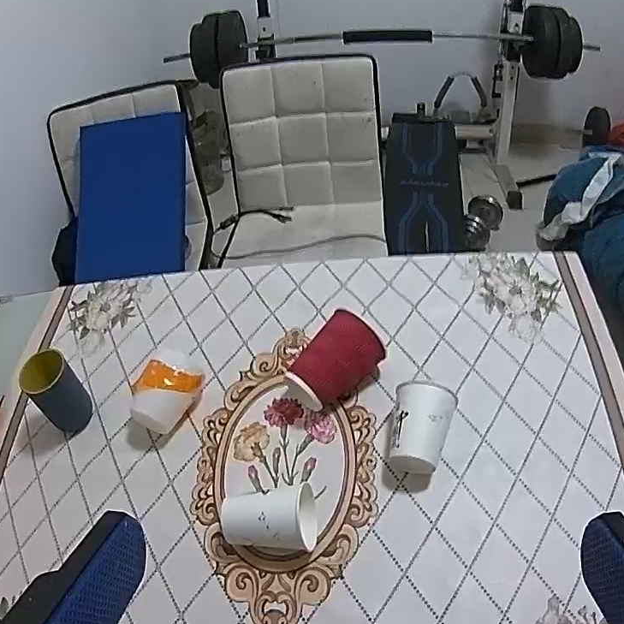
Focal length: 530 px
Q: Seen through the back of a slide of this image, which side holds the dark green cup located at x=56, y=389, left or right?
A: right
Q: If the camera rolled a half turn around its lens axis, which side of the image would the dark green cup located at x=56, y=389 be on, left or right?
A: right
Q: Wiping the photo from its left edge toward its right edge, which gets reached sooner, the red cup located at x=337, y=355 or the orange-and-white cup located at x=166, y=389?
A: the orange-and-white cup
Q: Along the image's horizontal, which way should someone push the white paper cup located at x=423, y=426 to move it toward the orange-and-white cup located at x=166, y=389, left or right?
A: left
